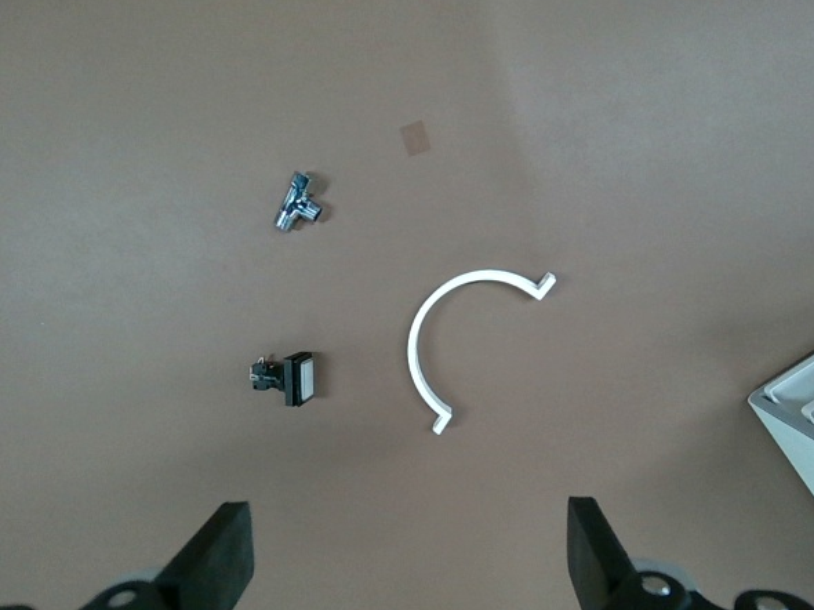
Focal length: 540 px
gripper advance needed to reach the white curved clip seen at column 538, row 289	14.2 inches
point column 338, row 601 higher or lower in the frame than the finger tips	Lower
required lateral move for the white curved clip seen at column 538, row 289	Right
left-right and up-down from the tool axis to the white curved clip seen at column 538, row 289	Right by 3.9 inches, up by 1.9 inches
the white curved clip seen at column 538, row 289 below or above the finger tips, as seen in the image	Above
